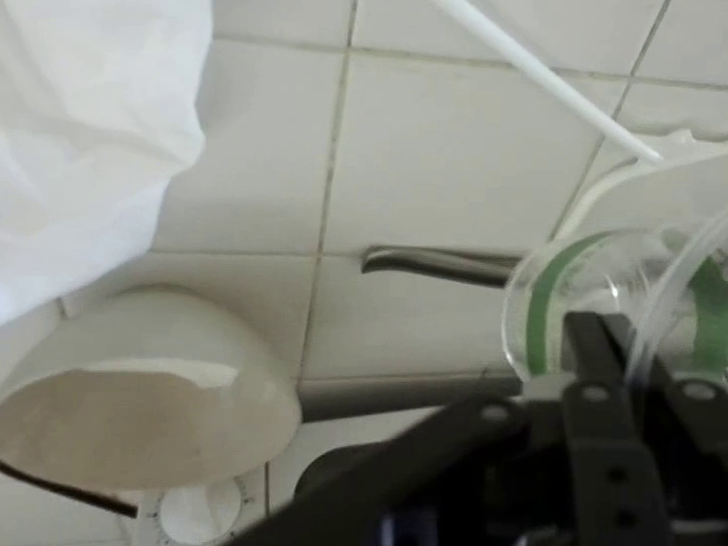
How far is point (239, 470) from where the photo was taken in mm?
373

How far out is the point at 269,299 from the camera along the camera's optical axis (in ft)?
1.207

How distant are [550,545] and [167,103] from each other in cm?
19.6

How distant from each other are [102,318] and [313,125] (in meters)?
0.116

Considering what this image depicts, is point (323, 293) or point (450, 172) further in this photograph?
point (323, 293)

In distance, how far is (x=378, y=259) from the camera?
0.344 meters

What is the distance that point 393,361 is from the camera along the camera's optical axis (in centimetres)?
42.7

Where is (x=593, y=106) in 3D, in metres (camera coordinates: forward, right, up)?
(0.287, 0.094, 0.068)

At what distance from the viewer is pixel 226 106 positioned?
0.912 ft

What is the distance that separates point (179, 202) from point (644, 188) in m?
0.210

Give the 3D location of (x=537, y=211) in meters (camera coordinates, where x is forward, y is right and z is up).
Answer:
(0.337, 0.082, 0.029)

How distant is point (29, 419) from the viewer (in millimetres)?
342

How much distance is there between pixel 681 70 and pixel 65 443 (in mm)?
318

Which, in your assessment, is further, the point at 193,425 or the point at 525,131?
the point at 193,425

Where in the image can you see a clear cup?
[716, 314]

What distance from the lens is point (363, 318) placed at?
1.278 feet

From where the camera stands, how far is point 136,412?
14.83 inches

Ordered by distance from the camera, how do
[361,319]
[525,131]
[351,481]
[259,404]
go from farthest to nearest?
[361,319]
[259,404]
[525,131]
[351,481]
